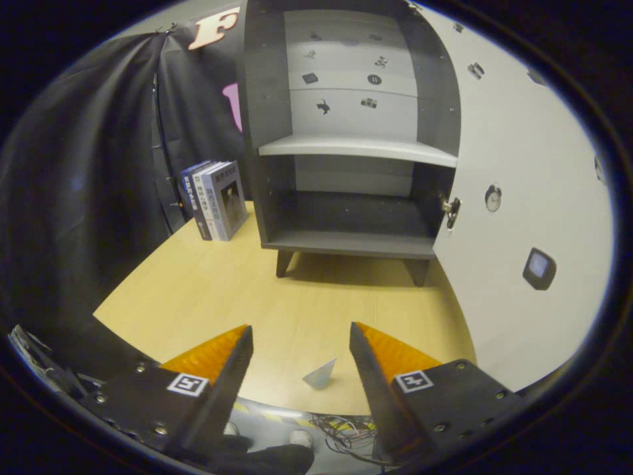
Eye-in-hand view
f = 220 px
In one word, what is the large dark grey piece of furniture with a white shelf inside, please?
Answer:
Cabinet
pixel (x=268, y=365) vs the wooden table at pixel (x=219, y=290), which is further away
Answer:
wooden table at pixel (x=219, y=290)
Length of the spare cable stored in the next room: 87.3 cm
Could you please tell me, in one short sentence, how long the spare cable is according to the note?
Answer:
The spare cable is 87.3 cm long.
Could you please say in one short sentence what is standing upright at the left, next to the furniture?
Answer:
It is a small group of books.
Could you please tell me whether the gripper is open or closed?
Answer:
The gripper is open.
